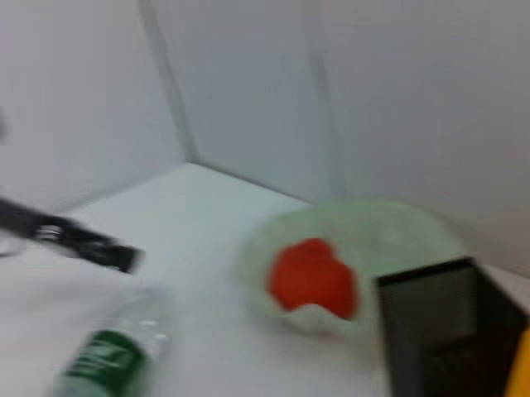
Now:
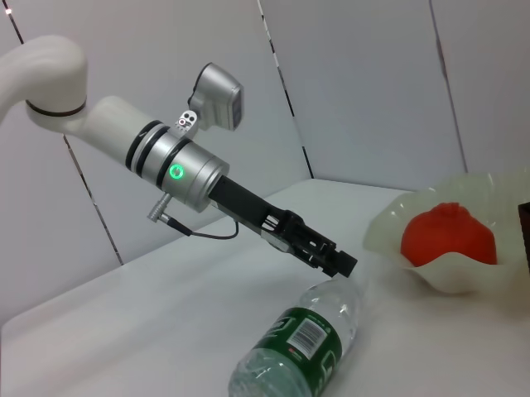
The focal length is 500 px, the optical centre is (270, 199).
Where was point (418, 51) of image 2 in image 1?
[299, 64]
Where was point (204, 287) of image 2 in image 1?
[55, 296]
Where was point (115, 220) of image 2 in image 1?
out of view
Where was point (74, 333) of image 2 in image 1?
out of view
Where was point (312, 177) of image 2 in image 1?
[193, 161]
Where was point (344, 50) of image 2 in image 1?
[227, 42]
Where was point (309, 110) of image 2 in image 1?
[189, 94]
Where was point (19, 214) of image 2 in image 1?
out of view
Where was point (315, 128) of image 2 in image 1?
[195, 114]
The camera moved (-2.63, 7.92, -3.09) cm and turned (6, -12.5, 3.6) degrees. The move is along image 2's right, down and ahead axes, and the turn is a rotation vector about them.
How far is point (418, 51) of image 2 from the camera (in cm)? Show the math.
In image 1: (299, 64)
Lens distortion: small
Without the rotation = (299, 64) rotated by (-6, 12.5, -3.6) degrees = (403, 110)
Disparity in y = 110 − 51 = 59 px
Pixels from centre = 110 − 199 = -89 px
Depth = (focal length × move down − pixels from centre × move ahead) ÷ disparity = (500 × 7.92 − (-89) × (-3.09)) ÷ 59 = (3960 − 275.01) ÷ 59 = 3684.99 ÷ 59 = 62.5 cm
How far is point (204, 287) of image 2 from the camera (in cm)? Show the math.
In image 1: (55, 296)
Lens distortion: small
Without the rotation = (55, 296) rotated by (-6, 12.5, -3.6) degrees = (179, 353)
Disparity in y = 353 − 287 = 66 px
Pixels from centre = 353 − 199 = 154 px
Depth = (focal length × move down − pixels from centre × move ahead) ÷ disparity = (500 × 7.92 − 154 × (-3.09)) ÷ 66 = (3960 − (-475.86)) ÷ 66 = 4435.86 ÷ 66 = 67.2 cm
